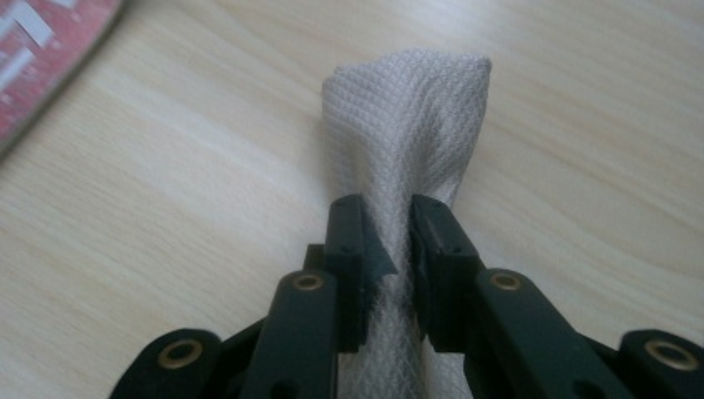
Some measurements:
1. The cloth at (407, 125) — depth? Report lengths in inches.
~3.7 in
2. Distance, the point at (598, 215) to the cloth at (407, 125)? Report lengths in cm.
~10.2 cm
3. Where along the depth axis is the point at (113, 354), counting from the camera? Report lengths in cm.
~10.6 cm
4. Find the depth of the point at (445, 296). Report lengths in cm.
~7.4 cm
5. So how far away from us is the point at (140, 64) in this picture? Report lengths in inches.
~5.6 in
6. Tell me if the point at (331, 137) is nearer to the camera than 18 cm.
yes
